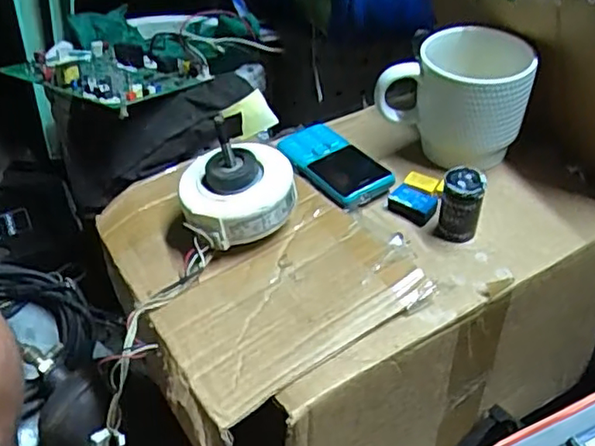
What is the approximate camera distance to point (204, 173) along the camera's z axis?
48.2 cm

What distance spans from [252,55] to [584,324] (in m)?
0.443

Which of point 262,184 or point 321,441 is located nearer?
point 321,441

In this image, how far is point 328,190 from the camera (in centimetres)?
52.1

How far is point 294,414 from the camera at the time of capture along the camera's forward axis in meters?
0.368

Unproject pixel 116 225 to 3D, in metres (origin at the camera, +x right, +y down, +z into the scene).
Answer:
(-0.154, 0.002, 0.527)

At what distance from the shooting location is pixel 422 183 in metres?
0.516

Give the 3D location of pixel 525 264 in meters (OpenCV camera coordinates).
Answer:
(0.168, 0.031, 0.455)

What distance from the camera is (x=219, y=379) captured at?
40.0 cm

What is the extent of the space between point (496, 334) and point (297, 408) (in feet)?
0.597

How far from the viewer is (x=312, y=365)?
0.394 metres

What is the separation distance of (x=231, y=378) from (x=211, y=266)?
104mm

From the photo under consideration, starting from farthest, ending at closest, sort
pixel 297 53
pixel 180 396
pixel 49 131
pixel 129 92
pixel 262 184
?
pixel 49 131 → pixel 297 53 → pixel 129 92 → pixel 262 184 → pixel 180 396

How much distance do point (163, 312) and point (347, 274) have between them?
0.137m

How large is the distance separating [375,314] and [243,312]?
93mm

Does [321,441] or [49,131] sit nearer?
[321,441]

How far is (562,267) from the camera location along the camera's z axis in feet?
1.538

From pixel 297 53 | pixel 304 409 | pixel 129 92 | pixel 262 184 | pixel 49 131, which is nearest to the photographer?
pixel 304 409

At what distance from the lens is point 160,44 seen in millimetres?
833

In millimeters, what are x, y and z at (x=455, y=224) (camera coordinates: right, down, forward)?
(118, 1, 462)

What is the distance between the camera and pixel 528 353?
20.15 inches

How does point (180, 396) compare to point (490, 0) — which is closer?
point (180, 396)

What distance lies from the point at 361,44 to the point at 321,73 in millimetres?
64
